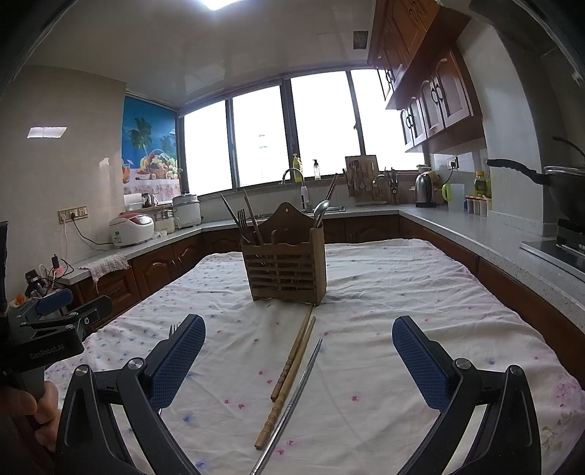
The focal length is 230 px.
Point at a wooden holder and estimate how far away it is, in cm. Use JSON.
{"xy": [289, 269], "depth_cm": 40.4}
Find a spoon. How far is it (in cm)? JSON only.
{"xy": [320, 212], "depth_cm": 40.3}
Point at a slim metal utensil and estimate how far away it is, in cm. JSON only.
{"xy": [287, 414], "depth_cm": 17.7}
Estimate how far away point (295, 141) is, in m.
2.016
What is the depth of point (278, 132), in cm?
204.1
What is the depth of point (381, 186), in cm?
165.9
